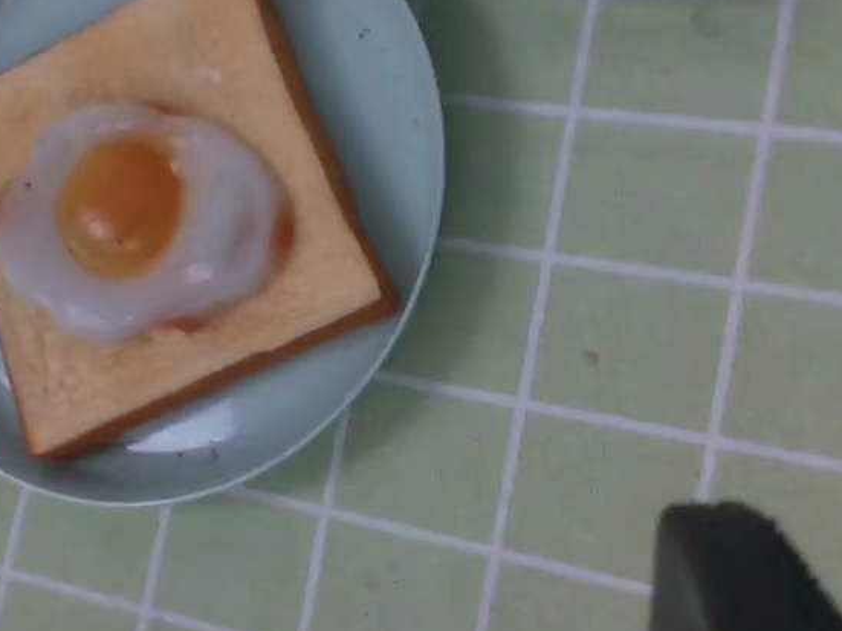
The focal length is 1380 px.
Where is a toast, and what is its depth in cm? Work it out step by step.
Position in the image: (184, 52)
Endpoints: (75, 34), (218, 387)
Size in the image = sqrt((218 - 75)^2 + (387 - 34)^2) = 381 px
True size ≈ 11.4 cm
Distance = focal length * true size / size in the image = 1380 * 11.4 / 381 = 41.3 cm
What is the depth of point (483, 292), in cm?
37.5
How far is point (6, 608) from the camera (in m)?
0.421
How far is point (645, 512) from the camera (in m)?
0.352
